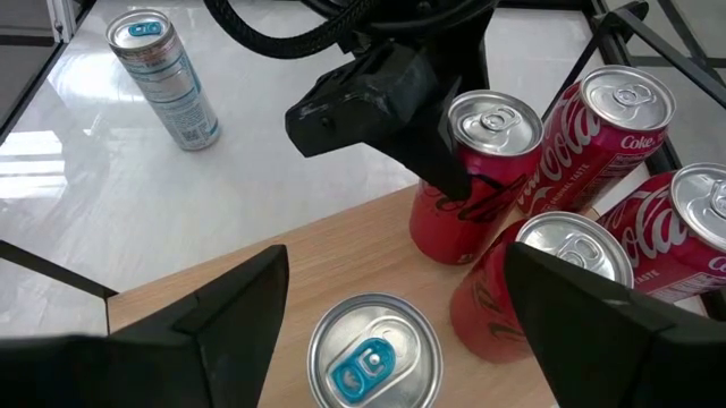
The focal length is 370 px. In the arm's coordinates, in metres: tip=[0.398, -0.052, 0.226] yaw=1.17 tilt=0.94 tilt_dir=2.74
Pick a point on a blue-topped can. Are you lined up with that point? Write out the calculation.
Blue-topped can: pixel (374, 353)
Going straight down, the gripper lands at: (386, 313)
Error right in the picture ~ -0.005 m
Error up in the picture ~ -0.015 m
Picture right, in the arm's axes = (cos(yaw), sin(yaw)) = (cos(1.17), sin(1.17)) = (0.390, 0.921)
Picture up, in the arm's axes = (-sin(yaw), cos(yaw)) = (-0.921, 0.390)
Move = error right * picture right + error up * picture up = -0.005 * (0.390, 0.921) + (-0.015) * (-0.921, 0.390) = (0.012, -0.010) m
Goal = tip + move = (0.398, -0.052) + (0.012, -0.010) = (0.410, -0.062) m
Length of the move = sqrt(0.012**2 + (-0.010)**2) = 0.016 m
Lined up (within 0.02 m)? 0.016 < 0.02, so yes
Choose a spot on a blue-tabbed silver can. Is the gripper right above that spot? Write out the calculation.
Blue-tabbed silver can: pixel (142, 37)
Going straight down, the gripper lands at: (386, 313)
Error right in the picture ~ -0.190 m
Error up in the picture ~ 0.232 m
Picture right, in the arm's axes = (cos(yaw), sin(yaw)) = (cos(1.17), sin(1.17)) = (0.390, 0.921)
Picture up, in the arm's axes = (-sin(yaw), cos(yaw)) = (-0.921, 0.390)
Move = error right * picture right + error up * picture up = -0.190 * (0.390, 0.921) + 0.232 * (-0.921, 0.390) = (-0.288, -0.085) m
Goal = tip + move = (0.398, -0.052) + (-0.288, -0.085) = (0.110, -0.137) m
Length of the move = sqrt((-0.288)**2 + (-0.085)**2) = 0.300 m
Lined up (within 0.02 m)? 0.300 >= 0.02, so no
